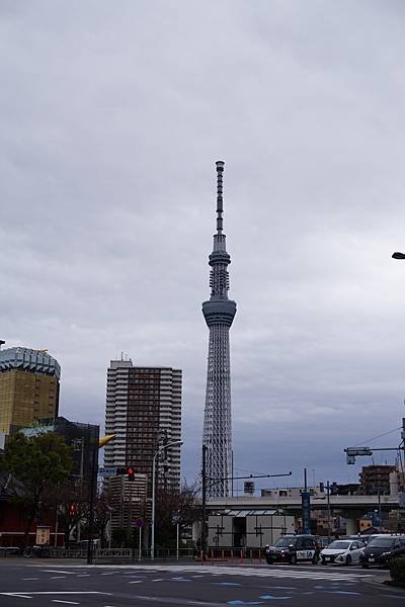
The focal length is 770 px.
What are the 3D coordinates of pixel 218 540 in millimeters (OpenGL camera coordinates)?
(1611, -24373, -78875)

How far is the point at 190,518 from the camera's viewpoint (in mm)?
79062

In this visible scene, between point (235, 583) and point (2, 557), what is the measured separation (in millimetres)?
27874

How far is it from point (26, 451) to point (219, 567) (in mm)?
21983

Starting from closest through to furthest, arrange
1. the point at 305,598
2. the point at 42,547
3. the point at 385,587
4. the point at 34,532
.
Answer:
the point at 305,598
the point at 385,587
the point at 42,547
the point at 34,532

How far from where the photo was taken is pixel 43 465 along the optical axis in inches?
2185

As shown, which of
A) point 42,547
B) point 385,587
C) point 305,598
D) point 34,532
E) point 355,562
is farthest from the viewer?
point 34,532

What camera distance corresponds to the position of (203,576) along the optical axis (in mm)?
30047

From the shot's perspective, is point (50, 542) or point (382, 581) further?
point (50, 542)

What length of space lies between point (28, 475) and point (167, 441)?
10.3 meters

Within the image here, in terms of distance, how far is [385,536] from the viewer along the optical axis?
126 feet

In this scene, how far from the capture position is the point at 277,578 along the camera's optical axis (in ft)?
95.0

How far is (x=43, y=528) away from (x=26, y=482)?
941 centimetres

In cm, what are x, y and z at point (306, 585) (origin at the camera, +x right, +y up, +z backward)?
(341, -927, -2525)

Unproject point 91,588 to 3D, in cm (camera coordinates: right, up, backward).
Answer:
(-330, -849, -2288)

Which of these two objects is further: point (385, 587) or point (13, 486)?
point (13, 486)

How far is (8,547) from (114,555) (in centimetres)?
1128

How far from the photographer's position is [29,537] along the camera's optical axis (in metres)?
64.4

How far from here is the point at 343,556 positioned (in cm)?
4034

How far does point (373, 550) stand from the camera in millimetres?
37312

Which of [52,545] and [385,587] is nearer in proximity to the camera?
[385,587]

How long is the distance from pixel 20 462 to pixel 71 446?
772 centimetres

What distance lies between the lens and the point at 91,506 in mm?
46562
